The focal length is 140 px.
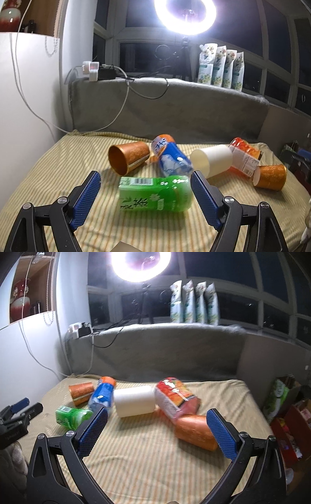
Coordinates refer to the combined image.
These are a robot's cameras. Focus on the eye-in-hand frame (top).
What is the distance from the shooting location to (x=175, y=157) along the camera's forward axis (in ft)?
0.89

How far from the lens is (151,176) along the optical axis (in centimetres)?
29.4

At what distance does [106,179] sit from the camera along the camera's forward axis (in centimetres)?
26.8

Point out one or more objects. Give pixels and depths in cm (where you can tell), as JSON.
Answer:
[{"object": "striped cloth", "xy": [37, 188], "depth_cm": 19.4}, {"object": "white cup", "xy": [212, 161], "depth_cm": 26.0}, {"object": "ring light", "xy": [185, 10]}, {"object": "blue bottle", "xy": [171, 158], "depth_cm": 27.3}, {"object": "orange cup", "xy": [127, 158], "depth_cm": 26.4}, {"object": "green bottle", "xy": [155, 193], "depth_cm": 18.7}]

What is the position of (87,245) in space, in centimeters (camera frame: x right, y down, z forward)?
(-9.5, 17.2, 12.1)

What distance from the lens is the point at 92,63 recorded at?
42.3 cm

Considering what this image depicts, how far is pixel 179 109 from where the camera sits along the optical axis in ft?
1.53

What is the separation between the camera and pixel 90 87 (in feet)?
1.41

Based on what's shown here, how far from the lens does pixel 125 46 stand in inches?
41.66

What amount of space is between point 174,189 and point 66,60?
22.87 inches

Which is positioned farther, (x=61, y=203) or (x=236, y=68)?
(x=236, y=68)

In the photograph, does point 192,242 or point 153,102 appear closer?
point 192,242

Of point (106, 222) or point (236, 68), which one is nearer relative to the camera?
point (106, 222)

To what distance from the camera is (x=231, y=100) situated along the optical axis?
1.492ft

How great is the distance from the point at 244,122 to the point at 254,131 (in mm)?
91

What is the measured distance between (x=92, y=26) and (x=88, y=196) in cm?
84.6

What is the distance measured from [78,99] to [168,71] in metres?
0.36

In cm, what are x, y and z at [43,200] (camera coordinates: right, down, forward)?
(-22.2, 14.6, 17.3)
